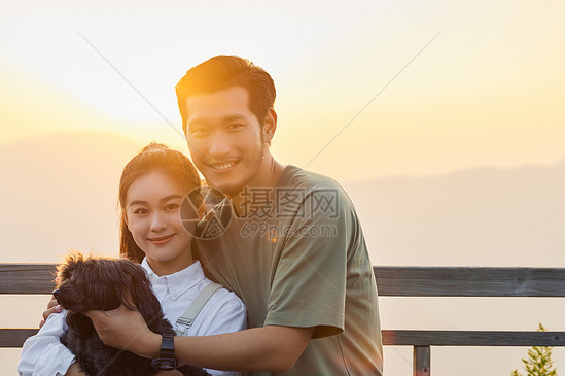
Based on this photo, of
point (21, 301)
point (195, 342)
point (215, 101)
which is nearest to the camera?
point (195, 342)

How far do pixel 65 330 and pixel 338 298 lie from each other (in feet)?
2.94

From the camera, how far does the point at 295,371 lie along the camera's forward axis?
5.56ft

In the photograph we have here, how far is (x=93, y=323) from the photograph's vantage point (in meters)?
1.75

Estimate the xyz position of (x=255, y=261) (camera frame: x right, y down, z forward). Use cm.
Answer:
(-9, 23, 181)

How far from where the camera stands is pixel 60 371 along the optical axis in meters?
1.69

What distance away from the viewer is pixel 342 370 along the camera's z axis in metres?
1.72

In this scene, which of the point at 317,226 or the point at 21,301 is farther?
the point at 21,301

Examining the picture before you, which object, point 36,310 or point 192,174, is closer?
point 192,174

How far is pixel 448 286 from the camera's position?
2344 millimetres

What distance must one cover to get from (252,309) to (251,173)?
434 millimetres

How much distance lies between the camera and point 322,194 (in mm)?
1652

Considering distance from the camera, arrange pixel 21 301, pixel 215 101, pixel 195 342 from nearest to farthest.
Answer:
pixel 195 342 < pixel 215 101 < pixel 21 301

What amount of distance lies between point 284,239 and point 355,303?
0.33 metres

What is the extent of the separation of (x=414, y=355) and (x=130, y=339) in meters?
1.26

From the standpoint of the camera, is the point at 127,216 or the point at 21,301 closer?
the point at 127,216

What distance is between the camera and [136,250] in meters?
2.06

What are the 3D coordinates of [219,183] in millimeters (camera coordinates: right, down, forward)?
(-201, -12, 1811)

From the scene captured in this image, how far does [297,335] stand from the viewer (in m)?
1.55

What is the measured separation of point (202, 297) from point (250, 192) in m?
0.37

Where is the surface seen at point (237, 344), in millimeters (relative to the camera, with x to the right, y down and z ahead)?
(-123, 423, 1516)

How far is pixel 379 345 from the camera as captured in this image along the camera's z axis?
1.85 metres

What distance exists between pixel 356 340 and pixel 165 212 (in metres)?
0.74
